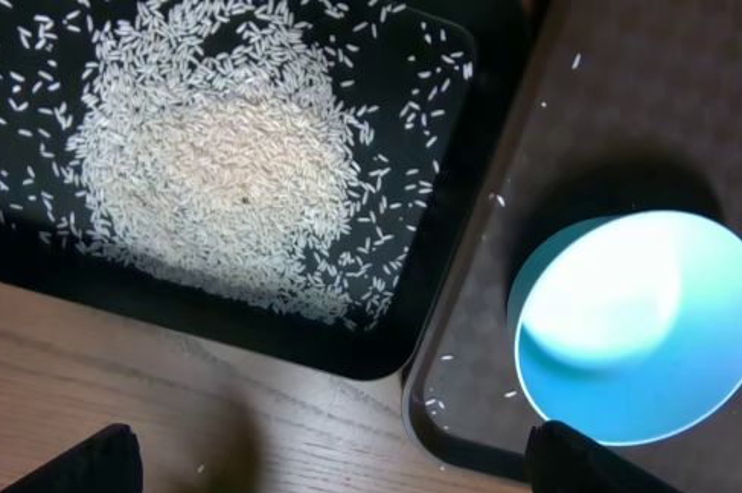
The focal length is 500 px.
**How far does the hand need to go straight ahead to be even with the brown serving tray located at (681, 104)? Reply in plain English.**
190 mm or so.

**For a straight-on approach to the brown serving tray located at (681, 104), what lateral and vertical repositioning does the gripper need first? Reply in plain English.**
Move the gripper 178 mm to the right and 41 mm up.

